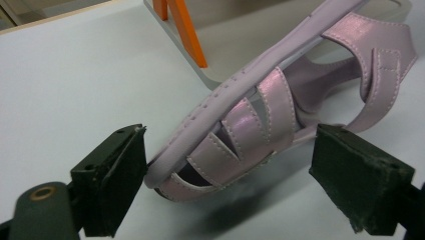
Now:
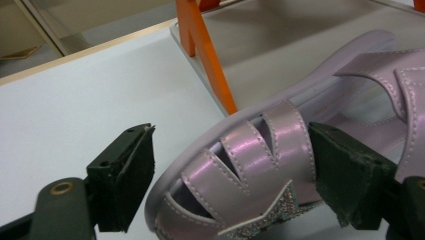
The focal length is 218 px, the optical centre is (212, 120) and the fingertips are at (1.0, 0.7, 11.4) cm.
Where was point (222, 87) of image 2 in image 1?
[193, 44]
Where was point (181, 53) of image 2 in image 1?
[154, 18]
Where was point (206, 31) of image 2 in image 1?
out of view
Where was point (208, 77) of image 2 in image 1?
[181, 36]
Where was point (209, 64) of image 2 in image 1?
[182, 24]
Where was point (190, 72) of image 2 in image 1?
[162, 34]
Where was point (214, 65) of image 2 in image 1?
[186, 25]
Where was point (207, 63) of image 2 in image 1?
[180, 23]
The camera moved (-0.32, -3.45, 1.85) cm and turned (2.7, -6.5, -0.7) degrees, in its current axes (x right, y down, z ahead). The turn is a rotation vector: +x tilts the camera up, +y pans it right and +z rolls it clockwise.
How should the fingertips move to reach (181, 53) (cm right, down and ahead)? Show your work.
Same point in image 1: (154, 18)
Lens distortion: small
Without the rotation = (154, 18) rotated by (-2.7, 6.5, 0.7) degrees = (182, 32)
Parallax in y = 32 − 53 = -21 px
Pixels from centre = 32 − 120 = -88 px
Depth = (focal length × move down − pixels from centre × move ahead) ÷ parallax = (218 × (-3.45) − (-88) × 1.85) ÷ (-21) = (-752.1 − (-162.8)) ÷ (-21) = -589.3 ÷ (-21) = 28.1 cm
Right of the camera = (x − centre x) × depth ÷ focal length = (181 − 212) × 28.1 ÷ 218 = -4.0 cm
Down from the camera = (y − centre y) × depth ÷ focal length = (53 − 120) × 28.1 ÷ 218 = -8.6 cm
From the fingertips = (right, down, depth) − fingertips = (-4.0, -8.6, 28.1) − (1.0, 0.7, 11.4) = (-5.0, -9.3, 16.7) cm
If I closed now, would that point be between the fingertips? no
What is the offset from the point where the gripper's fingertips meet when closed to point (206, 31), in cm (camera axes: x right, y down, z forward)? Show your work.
Same point in image 1: out of view, so can't triangulate
Depth by eye ≈ 16.2 cm
Right of the camera = (x − centre x) × depth ÷ focal length = (206 − 212) × 16.2 ÷ 218 = -0.4 cm
Down from the camera = (y − centre y) × depth ÷ focal length = (31 − 120) × 16.2 ÷ 218 = -6.6 cm
From the fingertips = (right, down, depth) − fingertips = (-0.4, -6.6, 16.2) − (1.0, 0.7, 11.4) = (-1.4, -7.3, 4.8) cm
If I closed now, would that point be between the fingertips? no
